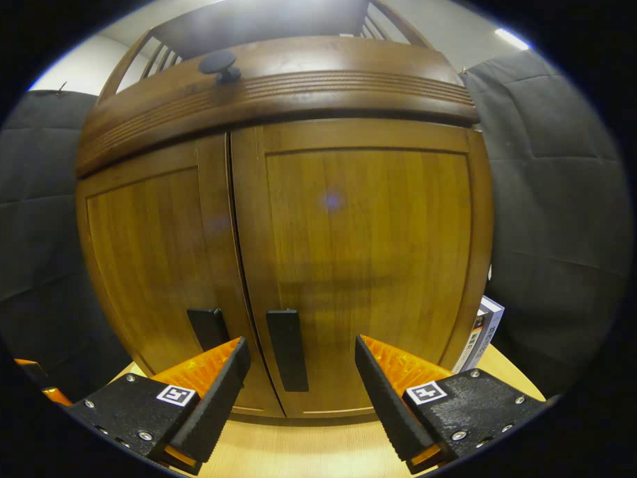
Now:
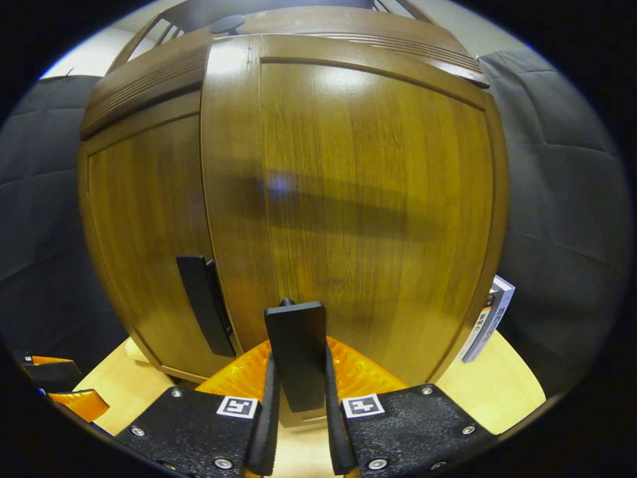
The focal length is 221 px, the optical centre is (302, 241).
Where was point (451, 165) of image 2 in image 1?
[383, 200]
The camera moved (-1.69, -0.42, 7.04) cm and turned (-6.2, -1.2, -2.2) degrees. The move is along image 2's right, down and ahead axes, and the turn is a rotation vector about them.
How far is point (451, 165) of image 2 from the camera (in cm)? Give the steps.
In image 1: (383, 200)
Lens distortion: too large to triangulate
Depth by eye ≈ 11.1 cm
